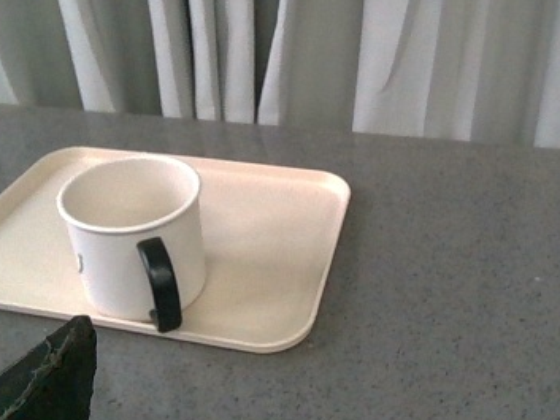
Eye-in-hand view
Check the photo: how much farther is point (43, 42) than point (517, 400)? A rough figure will do. -> 37 centimetres
Need to know the nearer one: point (186, 378) or point (364, 119). -> point (186, 378)
What's the distance to point (419, 328) from the camera position? A rough figure will do. -> 43 centimetres
What's the z-distance of point (551, 211) from the camera? A rough figure will do. -> 54 centimetres
Depth reading at point (180, 379)? A rough figure will do. -> 40 centimetres
how far point (419, 328) from point (517, 400)
A rough figure will do. -> 8 centimetres
